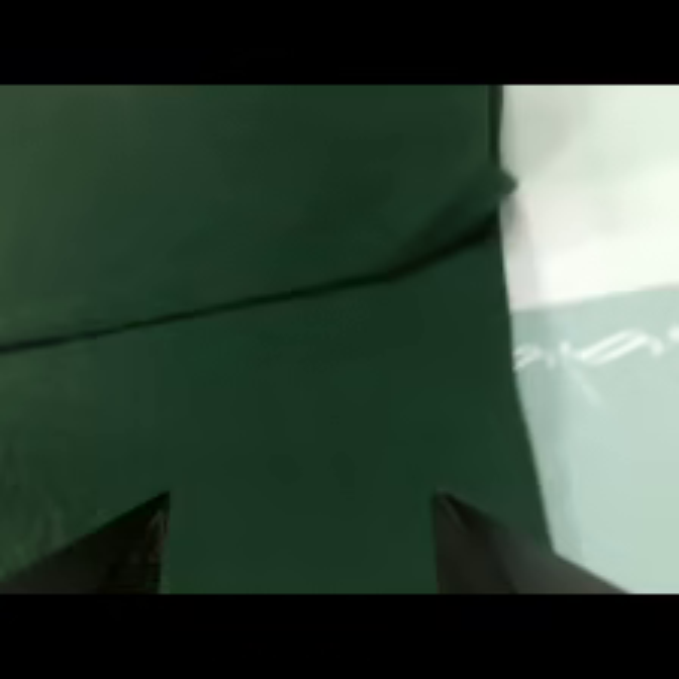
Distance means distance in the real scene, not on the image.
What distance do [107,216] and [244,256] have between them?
0.301 ft

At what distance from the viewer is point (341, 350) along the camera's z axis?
0.305 metres

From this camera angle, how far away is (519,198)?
0.250m

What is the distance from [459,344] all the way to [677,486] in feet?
0.297

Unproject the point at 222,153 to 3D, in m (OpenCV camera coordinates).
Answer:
(-0.033, -0.102, 0.316)

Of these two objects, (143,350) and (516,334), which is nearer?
(516,334)

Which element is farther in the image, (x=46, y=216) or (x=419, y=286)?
(x=46, y=216)

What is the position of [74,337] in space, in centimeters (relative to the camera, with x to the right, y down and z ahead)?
(-12.6, -2.2, 39.7)

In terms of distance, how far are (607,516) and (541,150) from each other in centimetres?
13.5

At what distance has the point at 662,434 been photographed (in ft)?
0.786

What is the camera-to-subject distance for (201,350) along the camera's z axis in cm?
34.9

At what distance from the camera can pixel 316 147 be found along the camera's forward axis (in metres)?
0.290

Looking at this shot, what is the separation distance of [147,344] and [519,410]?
0.646 ft

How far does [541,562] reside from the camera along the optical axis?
0.146m

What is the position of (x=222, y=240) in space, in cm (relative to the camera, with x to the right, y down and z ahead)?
(-3.4, -6.4, 32.7)

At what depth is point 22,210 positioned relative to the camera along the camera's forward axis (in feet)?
1.301

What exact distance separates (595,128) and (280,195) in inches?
5.04

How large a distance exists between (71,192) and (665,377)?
11.88 inches

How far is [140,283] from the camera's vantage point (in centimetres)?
36.4

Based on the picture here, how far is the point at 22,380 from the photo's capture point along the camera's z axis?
0.412m
